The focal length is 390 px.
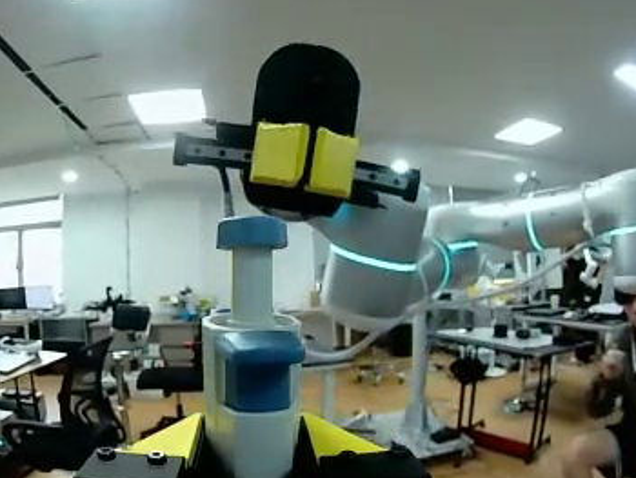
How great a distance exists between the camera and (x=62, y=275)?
4536 mm

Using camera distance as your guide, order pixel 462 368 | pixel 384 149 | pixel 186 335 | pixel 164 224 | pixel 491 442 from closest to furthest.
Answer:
pixel 491 442
pixel 186 335
pixel 462 368
pixel 384 149
pixel 164 224

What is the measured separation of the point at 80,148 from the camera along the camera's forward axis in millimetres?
3419

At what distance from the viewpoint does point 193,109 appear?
3040 millimetres

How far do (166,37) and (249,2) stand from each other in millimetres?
584

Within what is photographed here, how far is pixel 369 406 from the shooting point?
321.0 centimetres

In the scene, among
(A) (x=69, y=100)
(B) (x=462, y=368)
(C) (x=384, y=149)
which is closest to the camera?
(A) (x=69, y=100)

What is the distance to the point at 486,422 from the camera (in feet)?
8.652

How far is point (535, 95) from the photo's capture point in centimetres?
296.3

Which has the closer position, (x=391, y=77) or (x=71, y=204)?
(x=391, y=77)

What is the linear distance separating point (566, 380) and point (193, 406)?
3.815 meters

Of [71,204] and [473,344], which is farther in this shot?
[71,204]

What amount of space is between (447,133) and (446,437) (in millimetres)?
3137

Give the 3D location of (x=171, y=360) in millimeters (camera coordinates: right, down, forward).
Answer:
(-1156, 978, 2824)

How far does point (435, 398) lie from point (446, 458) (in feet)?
4.079

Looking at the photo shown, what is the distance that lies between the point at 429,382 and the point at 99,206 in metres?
4.849

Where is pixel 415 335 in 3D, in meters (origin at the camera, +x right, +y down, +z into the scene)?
(0.659, 0.621, 2.455)

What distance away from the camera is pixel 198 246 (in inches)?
198.51

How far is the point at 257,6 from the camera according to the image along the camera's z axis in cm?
188.7

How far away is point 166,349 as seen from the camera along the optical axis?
281.0cm

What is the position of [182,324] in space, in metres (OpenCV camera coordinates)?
(-1.320, 0.840, 3.562)

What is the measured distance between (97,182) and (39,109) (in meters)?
2.132

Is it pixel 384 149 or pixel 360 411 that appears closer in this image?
pixel 360 411
